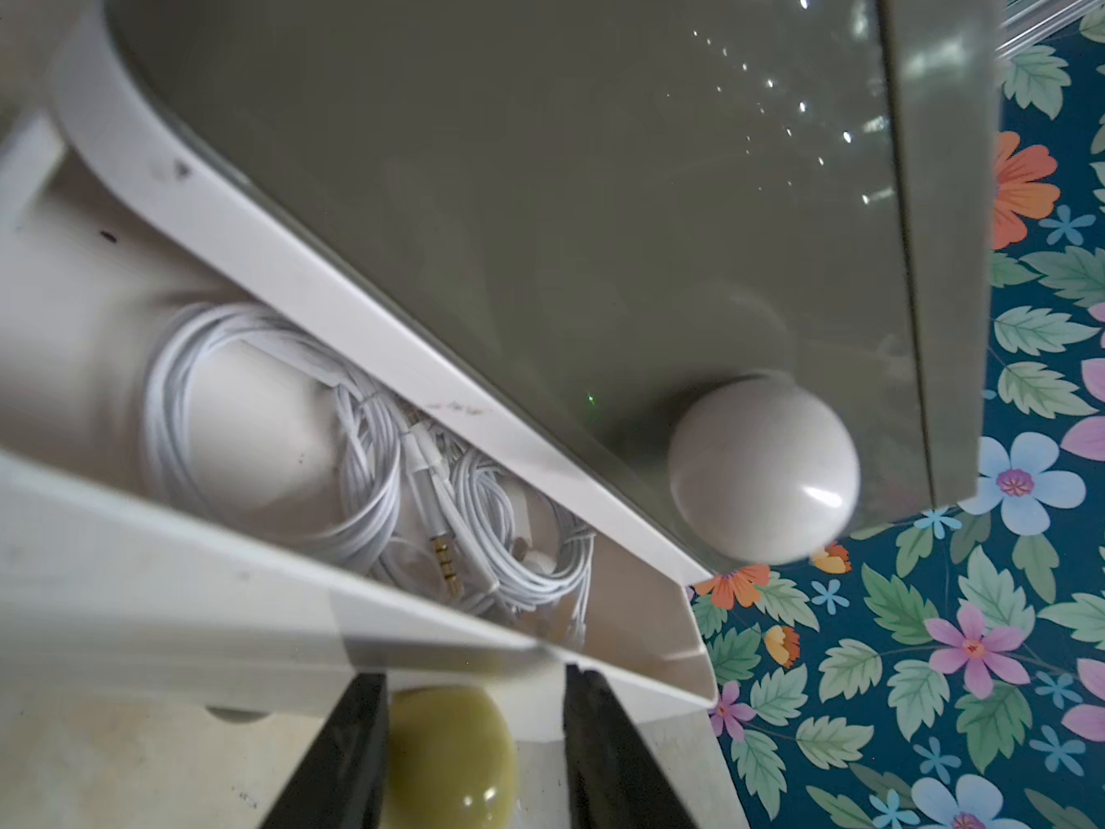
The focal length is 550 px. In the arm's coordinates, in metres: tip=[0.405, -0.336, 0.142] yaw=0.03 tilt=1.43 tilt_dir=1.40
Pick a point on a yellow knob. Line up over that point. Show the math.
Yellow knob: at (448, 778)
Going straight down, the gripper lands at: (108, 824)
Gap right in the image ≈ -0.009 m (measured parallel to the ground, though from here the point appears right of the landing spot)
Gap up in the image ≈ -0.013 m (measured parallel to the ground, though from here the point appears above the landing spot)
Image right, in the arm's axes = (cos(yaw), sin(yaw)) = (cos(0.03), sin(0.03)) = (1.000, 0.030)
Image up, in the arm's axes = (-sin(yaw), cos(yaw)) = (-0.030, 1.000)
Move = gap right × image right + gap up × image up = -0.009 × (1.000, 0.030) + (-0.013) × (-0.030, 1.000) = (-0.009, -0.013) m
Target = tip + move = (0.405, -0.336) + (-0.009, -0.013) = (0.396, -0.349) m
Distance to move = √((-0.009)² + (-0.013)²) = 0.016 m
Lined up to begin with (within 0.02 m)? 0.016 < 0.02, so yes
